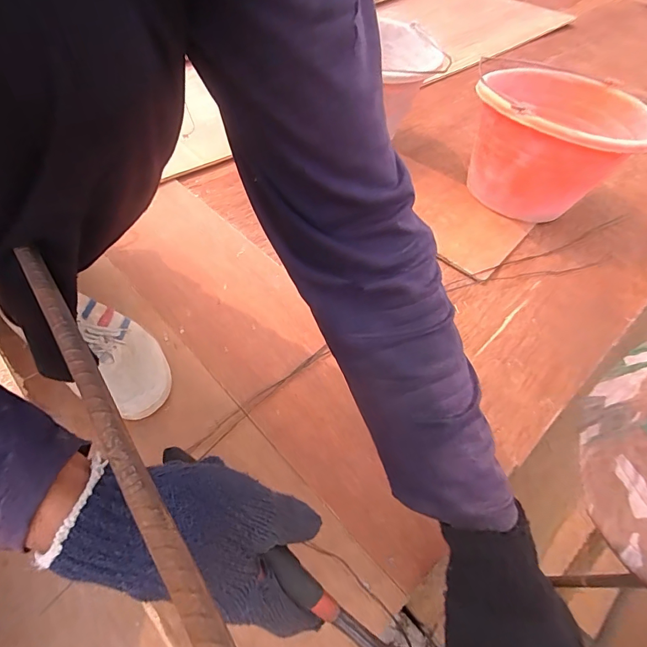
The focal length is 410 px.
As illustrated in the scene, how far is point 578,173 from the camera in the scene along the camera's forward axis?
0.635 meters

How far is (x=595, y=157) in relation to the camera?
612 millimetres

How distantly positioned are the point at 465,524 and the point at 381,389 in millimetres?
102

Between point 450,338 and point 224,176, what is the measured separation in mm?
557

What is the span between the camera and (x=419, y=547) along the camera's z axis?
392mm

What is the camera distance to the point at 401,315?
27.0 centimetres

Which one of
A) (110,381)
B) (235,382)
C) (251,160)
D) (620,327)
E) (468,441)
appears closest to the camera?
(251,160)

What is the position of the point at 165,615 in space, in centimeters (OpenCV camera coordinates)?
(-12.8, 23.2, 33.1)

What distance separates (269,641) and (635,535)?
27.6 cm

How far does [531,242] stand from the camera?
691 millimetres

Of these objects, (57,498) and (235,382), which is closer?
(57,498)

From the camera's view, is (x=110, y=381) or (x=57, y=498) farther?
(x=110, y=381)

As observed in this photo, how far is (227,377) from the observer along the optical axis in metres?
0.462

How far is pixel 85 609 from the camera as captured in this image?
47.8 cm

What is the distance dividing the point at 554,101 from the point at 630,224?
26.8 cm

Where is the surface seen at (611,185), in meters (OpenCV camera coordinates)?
(0.528, -0.261, 0.817)

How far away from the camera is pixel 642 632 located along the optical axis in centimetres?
40.7

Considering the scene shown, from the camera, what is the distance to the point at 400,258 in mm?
262

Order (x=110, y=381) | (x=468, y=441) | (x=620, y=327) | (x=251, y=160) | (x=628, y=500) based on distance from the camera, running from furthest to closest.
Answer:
(x=620, y=327) → (x=110, y=381) → (x=468, y=441) → (x=251, y=160) → (x=628, y=500)

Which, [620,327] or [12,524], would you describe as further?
[620,327]

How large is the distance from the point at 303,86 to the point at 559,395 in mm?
480

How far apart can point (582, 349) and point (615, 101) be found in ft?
1.424

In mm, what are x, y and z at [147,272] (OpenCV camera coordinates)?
(-244, -71, 540)
